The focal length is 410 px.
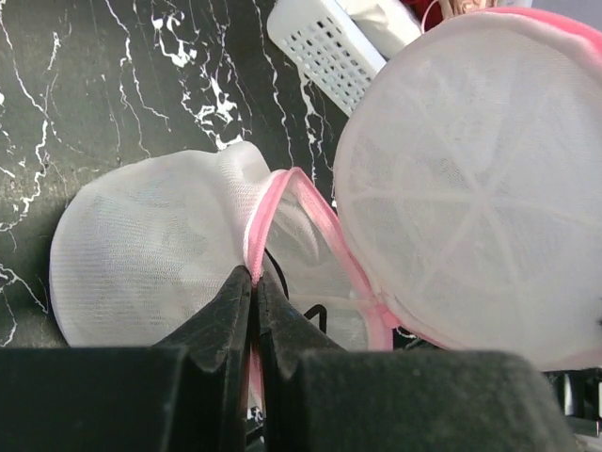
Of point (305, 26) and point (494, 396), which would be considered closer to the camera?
point (494, 396)

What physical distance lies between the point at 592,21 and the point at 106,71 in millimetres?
650

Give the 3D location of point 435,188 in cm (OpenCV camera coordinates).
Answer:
(5.6, -1.6, 17.8)

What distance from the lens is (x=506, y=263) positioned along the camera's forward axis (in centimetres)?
16.9

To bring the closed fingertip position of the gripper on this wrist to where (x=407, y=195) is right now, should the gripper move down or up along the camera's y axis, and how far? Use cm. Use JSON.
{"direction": "up", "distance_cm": 3.3}

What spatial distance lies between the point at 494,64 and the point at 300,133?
0.252m

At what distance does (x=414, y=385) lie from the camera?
0.033m

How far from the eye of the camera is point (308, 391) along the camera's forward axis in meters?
0.033

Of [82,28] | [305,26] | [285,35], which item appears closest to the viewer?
[82,28]

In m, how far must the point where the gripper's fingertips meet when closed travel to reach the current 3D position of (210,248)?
0.031

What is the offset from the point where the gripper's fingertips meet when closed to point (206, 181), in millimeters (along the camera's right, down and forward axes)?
(-23, -38, 24)

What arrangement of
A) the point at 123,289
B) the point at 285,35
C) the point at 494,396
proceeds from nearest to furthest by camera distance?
the point at 494,396 → the point at 123,289 → the point at 285,35

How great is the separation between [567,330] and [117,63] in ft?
1.011

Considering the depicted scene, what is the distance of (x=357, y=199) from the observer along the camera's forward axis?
0.644 ft

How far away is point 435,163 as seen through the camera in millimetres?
175

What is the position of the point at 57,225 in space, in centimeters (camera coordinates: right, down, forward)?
(-16.0, 0.0, 25.2)

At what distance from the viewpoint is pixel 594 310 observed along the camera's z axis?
0.505ft

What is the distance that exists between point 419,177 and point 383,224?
27 mm

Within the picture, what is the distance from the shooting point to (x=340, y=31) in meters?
0.298

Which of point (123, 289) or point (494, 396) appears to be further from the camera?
point (123, 289)

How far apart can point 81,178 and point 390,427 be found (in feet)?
0.934

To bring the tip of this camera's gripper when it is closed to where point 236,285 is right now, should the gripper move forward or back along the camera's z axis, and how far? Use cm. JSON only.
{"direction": "back", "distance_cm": 2.6}

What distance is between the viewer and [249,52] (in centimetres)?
36.3

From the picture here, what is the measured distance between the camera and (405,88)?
0.573 feet

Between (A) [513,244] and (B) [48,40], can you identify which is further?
(B) [48,40]

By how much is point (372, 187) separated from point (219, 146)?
18.3 centimetres

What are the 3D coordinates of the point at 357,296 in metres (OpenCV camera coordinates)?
(0.026, 0.032, 0.191)
